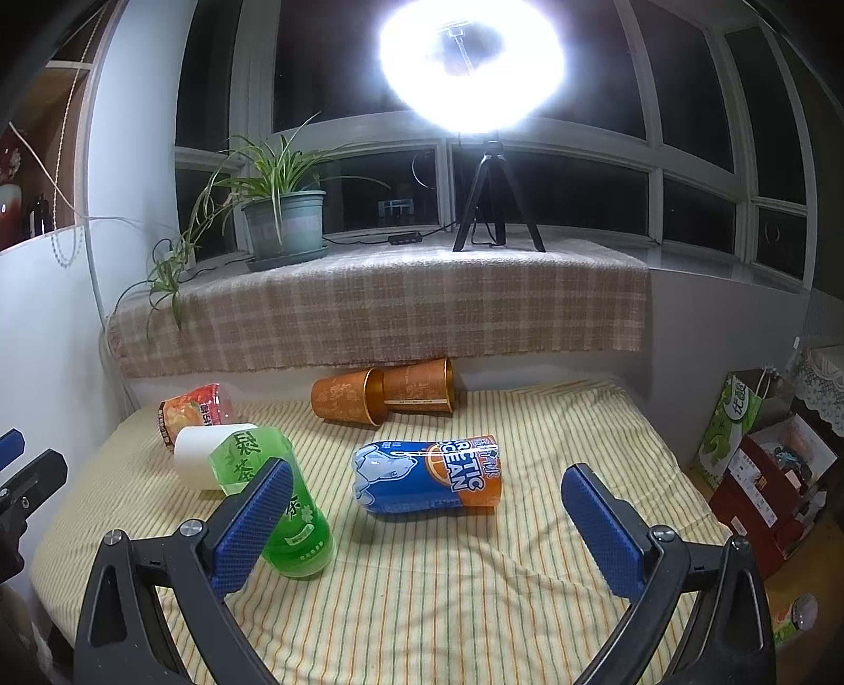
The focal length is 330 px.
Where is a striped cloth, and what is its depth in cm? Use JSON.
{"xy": [505, 595], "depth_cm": 19.6}
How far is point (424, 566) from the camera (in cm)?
22.8
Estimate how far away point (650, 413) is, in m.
0.490
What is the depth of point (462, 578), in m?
0.215
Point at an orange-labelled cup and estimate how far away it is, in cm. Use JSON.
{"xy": [353, 398], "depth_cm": 37.5}
